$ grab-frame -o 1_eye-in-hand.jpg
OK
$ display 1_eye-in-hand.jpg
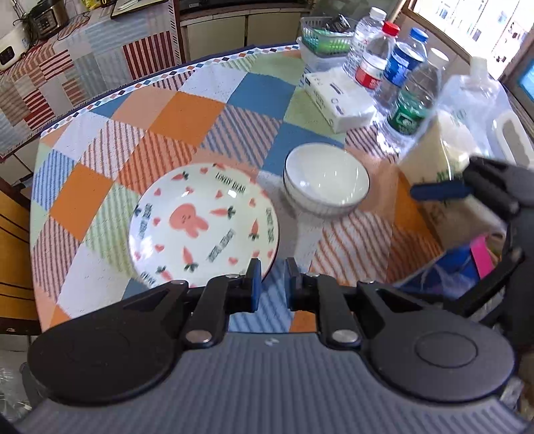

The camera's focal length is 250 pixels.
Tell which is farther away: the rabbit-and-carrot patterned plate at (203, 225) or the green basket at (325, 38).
green basket
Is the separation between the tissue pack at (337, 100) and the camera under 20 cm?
no
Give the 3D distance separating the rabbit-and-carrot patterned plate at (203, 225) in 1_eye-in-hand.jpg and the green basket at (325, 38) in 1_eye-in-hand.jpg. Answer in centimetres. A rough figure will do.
45
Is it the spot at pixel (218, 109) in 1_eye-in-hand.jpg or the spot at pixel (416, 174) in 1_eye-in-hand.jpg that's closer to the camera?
spot at pixel (416, 174) in 1_eye-in-hand.jpg
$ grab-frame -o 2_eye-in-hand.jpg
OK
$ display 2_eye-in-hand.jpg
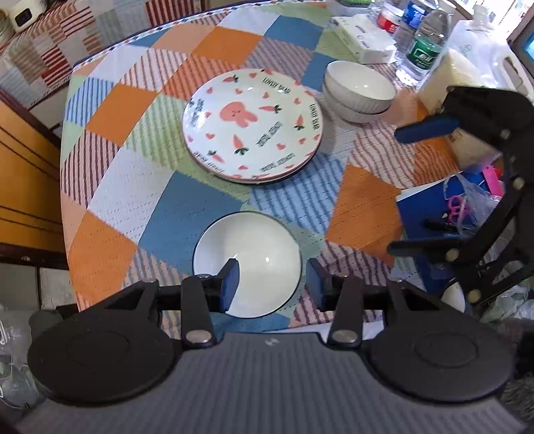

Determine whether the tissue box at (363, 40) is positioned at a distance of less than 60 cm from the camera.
yes
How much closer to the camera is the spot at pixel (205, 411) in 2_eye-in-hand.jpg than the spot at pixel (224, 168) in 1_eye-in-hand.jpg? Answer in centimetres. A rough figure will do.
31
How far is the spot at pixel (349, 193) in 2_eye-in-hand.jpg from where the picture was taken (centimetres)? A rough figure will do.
36
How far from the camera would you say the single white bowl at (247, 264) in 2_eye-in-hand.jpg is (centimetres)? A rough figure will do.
31
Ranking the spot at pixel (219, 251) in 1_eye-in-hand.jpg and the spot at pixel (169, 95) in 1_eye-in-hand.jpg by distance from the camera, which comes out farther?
spot at pixel (169, 95) in 1_eye-in-hand.jpg
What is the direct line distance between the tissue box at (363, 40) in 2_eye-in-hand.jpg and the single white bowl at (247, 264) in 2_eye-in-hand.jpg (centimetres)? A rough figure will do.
49
